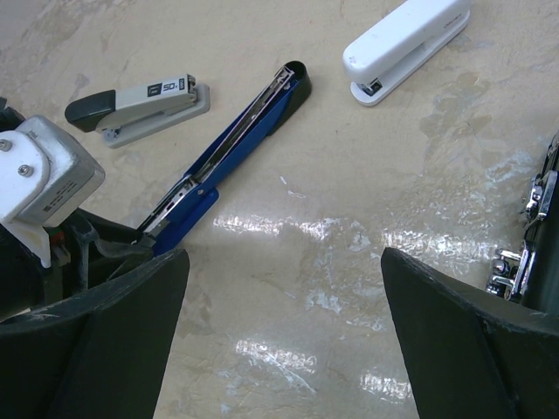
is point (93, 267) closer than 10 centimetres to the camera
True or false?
false
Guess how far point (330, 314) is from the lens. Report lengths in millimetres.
268 millimetres
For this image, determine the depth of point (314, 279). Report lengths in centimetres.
27.9 centimetres
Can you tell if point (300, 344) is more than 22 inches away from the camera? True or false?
false
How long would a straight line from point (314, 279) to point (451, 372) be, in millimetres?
193 millimetres
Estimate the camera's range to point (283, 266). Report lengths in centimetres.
29.2 centimetres
